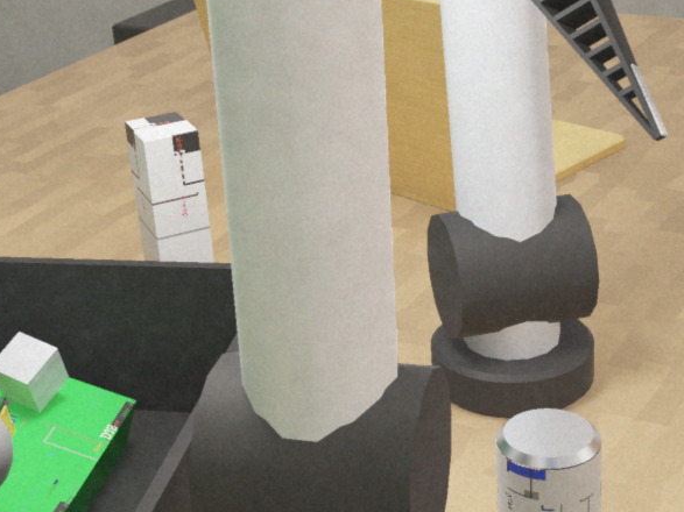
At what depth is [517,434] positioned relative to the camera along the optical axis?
69.1 cm

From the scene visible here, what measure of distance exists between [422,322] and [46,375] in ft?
1.087

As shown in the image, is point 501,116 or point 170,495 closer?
point 170,495

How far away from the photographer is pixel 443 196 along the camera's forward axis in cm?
127.9

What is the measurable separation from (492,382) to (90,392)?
274 millimetres

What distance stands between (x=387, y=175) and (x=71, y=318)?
1.490ft

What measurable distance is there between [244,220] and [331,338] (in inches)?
2.44

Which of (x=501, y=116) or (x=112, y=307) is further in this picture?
(x=112, y=307)

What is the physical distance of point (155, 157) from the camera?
94.5 cm

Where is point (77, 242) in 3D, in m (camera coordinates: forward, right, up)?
(1.281, -0.249, 0.013)

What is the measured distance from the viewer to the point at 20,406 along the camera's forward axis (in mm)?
894

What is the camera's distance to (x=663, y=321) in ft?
3.490

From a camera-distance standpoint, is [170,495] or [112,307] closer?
[170,495]

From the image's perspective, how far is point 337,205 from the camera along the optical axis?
556mm

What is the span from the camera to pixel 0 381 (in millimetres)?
882

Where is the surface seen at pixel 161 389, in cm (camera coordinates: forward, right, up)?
(98.0, -13.0, -9.6)

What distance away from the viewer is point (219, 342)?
952mm
